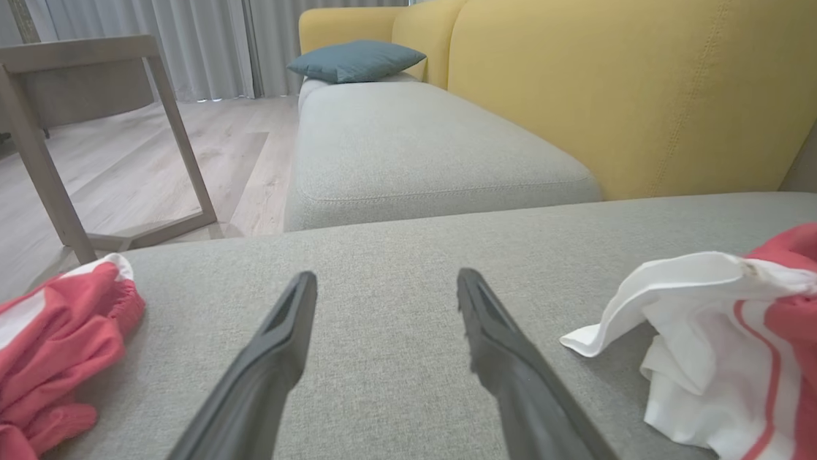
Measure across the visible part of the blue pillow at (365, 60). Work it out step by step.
True size ≈ 66.6 cm
Edge pixels: (287, 65), (426, 57)
Size in pixels = √((426 - 287)² + (65 - 57)²) = 139 px
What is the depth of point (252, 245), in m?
0.38
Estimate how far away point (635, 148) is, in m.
0.61
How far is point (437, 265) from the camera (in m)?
0.32
